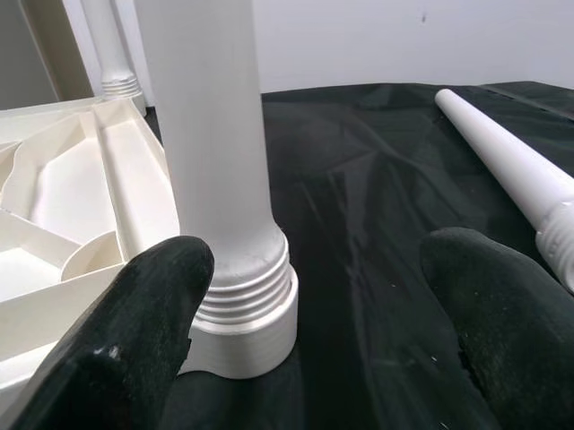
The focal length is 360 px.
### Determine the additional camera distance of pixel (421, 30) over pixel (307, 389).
approx. 35.8 cm

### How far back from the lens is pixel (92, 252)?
approx. 19.5 cm

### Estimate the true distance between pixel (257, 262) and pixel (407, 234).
approx. 12.6 cm

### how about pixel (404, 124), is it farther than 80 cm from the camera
no

